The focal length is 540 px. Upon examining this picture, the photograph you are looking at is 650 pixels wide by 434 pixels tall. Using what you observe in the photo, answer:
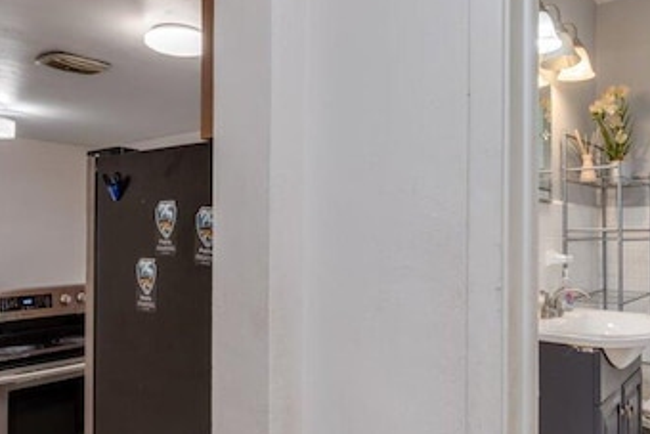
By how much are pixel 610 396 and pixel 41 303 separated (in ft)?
9.00

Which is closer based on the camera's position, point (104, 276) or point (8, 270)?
point (104, 276)

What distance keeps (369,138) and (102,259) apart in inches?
37.0

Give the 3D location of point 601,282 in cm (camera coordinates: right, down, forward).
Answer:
(153, 36, 284)

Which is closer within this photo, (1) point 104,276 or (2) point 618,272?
(1) point 104,276

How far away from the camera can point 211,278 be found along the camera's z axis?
1.23 metres

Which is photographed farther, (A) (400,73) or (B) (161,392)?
(B) (161,392)

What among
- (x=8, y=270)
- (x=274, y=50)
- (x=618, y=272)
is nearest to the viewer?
(x=274, y=50)

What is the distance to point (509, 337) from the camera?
2.60ft

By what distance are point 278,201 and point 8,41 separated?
2.70 m

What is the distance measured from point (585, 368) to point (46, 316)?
264 cm

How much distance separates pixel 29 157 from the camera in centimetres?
625

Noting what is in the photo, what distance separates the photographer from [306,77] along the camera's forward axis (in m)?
1.08

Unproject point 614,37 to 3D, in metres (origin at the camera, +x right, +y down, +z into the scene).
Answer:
(1.68, -1.04, 2.99)

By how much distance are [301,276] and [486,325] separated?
0.40 m

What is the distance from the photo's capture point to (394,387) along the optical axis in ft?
3.02

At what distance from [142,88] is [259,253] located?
11.0 ft

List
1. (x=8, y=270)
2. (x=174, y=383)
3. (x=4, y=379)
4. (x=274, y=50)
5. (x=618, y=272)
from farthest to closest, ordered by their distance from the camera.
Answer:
(x=8, y=270), (x=618, y=272), (x=4, y=379), (x=174, y=383), (x=274, y=50)

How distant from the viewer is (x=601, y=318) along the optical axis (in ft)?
7.12

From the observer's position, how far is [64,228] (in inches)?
259

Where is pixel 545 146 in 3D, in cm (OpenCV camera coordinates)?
(103, -33, 243)

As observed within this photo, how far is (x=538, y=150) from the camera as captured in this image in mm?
838

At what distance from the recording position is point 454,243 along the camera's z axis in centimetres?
84
